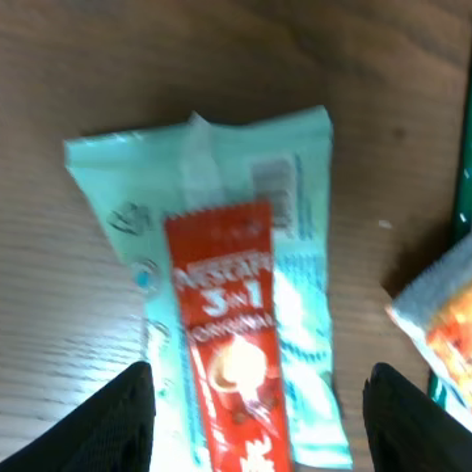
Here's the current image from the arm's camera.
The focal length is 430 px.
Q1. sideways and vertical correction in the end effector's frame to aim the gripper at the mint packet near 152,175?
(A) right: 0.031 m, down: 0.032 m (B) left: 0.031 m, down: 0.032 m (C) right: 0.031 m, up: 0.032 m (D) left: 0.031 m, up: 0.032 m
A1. D

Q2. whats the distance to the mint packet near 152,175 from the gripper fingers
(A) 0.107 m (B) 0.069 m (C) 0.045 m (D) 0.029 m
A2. B

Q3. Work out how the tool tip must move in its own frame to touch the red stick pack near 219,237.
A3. Left: 0.010 m, up: 0.015 m, forward: 0.045 m

